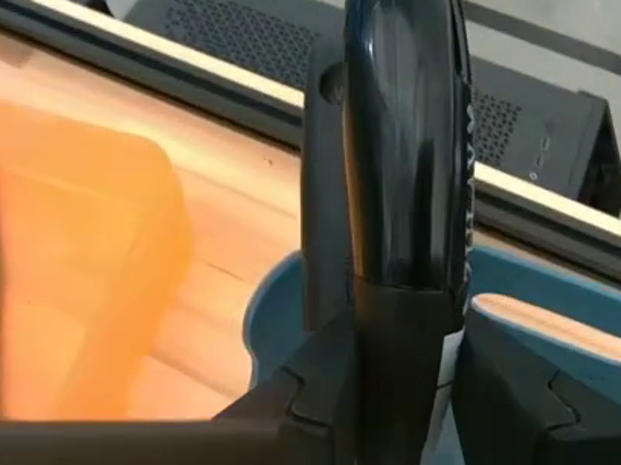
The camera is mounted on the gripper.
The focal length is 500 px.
Prompt: Camera-to-point at (298, 375) range?
[1] 7.2 cm [2] 23.8 cm [3] 15.9 cm [4] 10.7 cm
Response: [1] 7.2 cm

Prompt: Camera-to-point at (449, 237) range?
[1] 22.5 cm [2] 13.5 cm [3] 8.2 cm
Response: [3] 8.2 cm

Prompt: Camera-to-point at (127, 354) range?
[1] 45.8 cm [2] 25.4 cm
Response: [2] 25.4 cm

Prompt: Camera-to-point at (188, 340) range?
[1] 45.5 cm [2] 81.2 cm [3] 25.4 cm
Response: [3] 25.4 cm

